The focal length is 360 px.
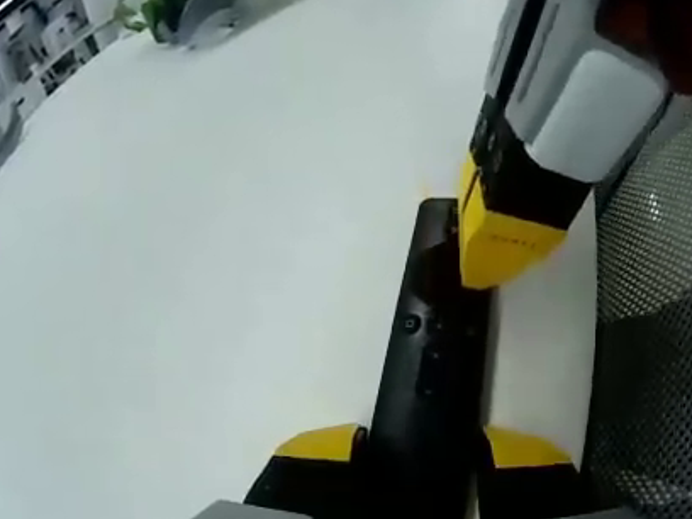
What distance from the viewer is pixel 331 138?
9.10 inches

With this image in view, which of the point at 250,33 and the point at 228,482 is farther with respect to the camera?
the point at 250,33

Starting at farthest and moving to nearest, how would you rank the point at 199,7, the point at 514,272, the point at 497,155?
the point at 199,7 > the point at 514,272 > the point at 497,155

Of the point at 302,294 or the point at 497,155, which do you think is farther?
the point at 302,294

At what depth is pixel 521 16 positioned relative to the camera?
0.081 metres

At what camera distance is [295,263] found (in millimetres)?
179

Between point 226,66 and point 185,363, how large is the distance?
13.06 inches

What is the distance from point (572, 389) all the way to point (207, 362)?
0.526ft

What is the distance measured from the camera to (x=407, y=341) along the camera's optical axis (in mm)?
132

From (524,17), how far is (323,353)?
0.146 m

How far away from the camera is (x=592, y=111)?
0.054 metres

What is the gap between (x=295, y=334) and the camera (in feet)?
0.515

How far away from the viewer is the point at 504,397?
0.401 feet

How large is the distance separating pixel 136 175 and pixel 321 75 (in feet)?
0.600

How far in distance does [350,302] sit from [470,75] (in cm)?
21.9

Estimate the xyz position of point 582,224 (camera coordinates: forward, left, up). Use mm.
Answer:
(156, -121, 18)

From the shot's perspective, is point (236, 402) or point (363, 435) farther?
point (236, 402)

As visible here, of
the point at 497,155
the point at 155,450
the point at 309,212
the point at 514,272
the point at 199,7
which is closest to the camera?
the point at 497,155

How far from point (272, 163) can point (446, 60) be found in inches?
7.24

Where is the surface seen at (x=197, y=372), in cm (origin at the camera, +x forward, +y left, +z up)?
(15.6, 7.3, -5.3)

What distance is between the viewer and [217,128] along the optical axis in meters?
0.271

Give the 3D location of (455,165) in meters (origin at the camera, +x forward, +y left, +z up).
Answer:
(0.197, -0.063, 0.055)

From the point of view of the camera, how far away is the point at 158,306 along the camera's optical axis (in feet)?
0.594
